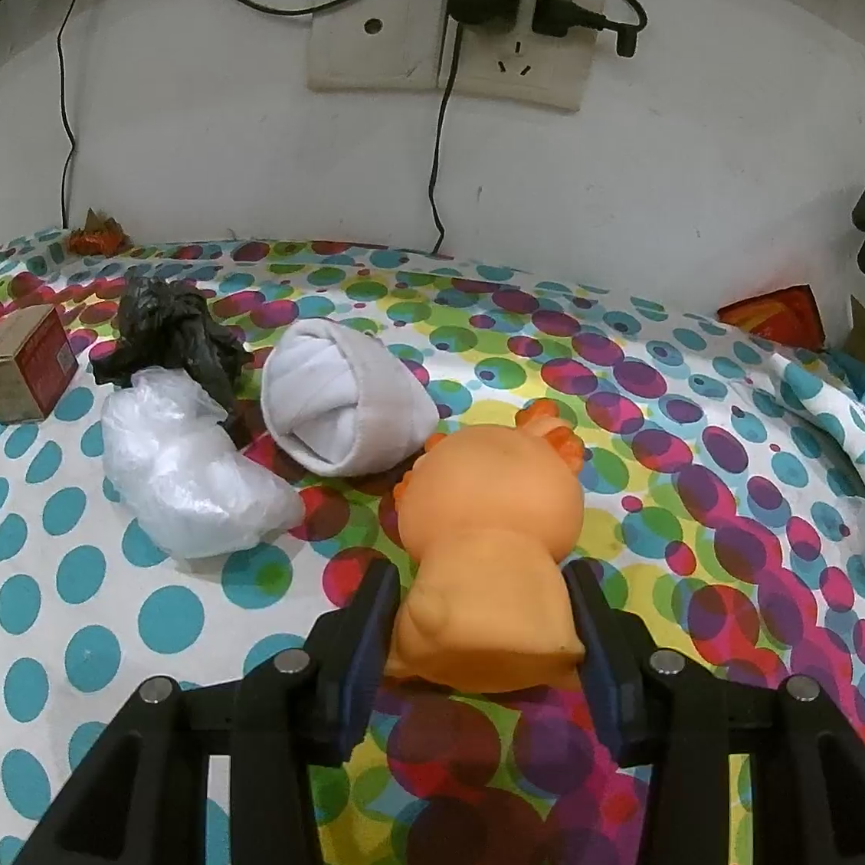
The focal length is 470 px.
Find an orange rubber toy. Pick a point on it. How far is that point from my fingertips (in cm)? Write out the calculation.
Where the fingertips would meet: at (481, 575), depth: about 12.9 cm
Orange rubber toy: at (486, 530), depth: about 10.6 cm
Forward = object depth - fingertip depth = 10.6 - 12.9 = -2.3 cm
Right of the fingertips: about 0.1 cm
Down from the fingertips: about -1.7 cm
Straight-line distance = sqrt(forward^2 + right^2 + down^2) = sqrt((-2.3)^2 + 0.1^2 + (-1.7)^2) = 2.9 cm
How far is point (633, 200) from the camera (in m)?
0.260
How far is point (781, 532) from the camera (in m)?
0.173
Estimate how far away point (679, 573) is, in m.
0.155
